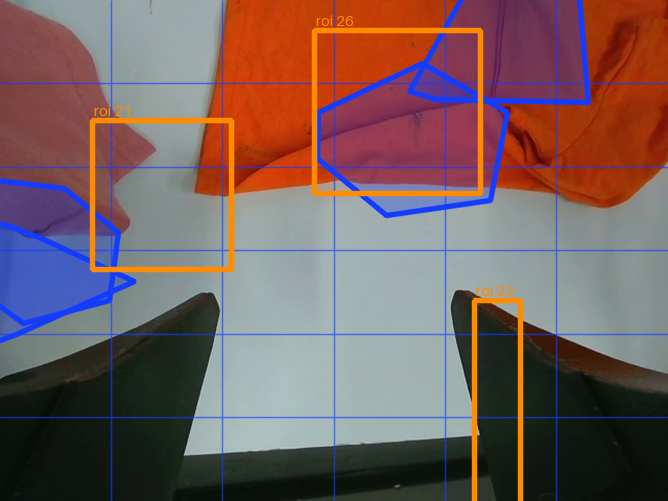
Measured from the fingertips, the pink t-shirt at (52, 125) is 174 mm away.
